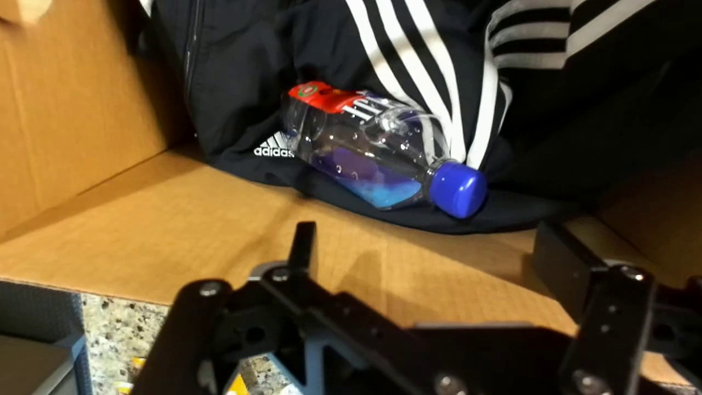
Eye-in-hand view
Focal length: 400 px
Compared with the garment near column 247, row 66, the bottle sits to the right in the photo.
The way the garment near column 247, row 66 must go, vertically in the frame, to land at the bottle is down.
